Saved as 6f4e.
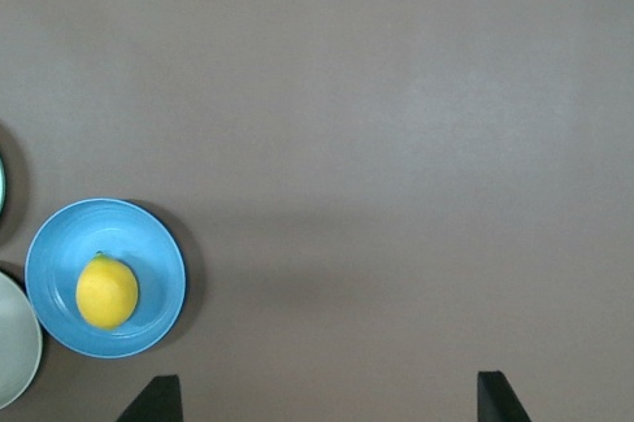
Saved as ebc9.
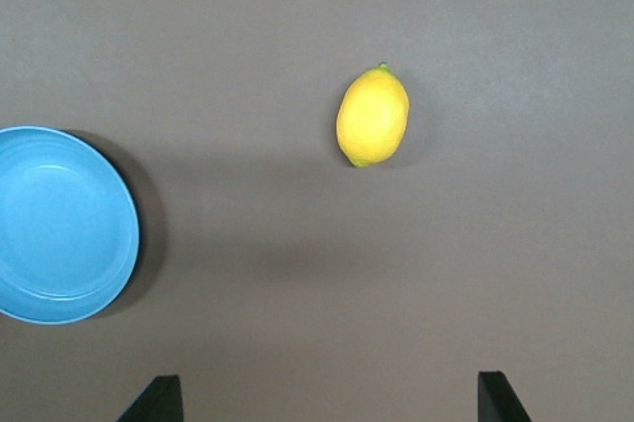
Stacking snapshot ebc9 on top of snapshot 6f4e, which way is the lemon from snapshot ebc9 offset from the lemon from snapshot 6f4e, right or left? Right.
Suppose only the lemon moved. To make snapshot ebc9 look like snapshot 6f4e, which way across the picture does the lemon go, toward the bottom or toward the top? Toward the bottom.
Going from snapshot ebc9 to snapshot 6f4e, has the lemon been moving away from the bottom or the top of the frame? The top.
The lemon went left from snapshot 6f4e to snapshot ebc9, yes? No.
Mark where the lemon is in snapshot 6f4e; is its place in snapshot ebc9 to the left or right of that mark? Right.
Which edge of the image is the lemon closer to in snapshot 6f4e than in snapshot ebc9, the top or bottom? Bottom.
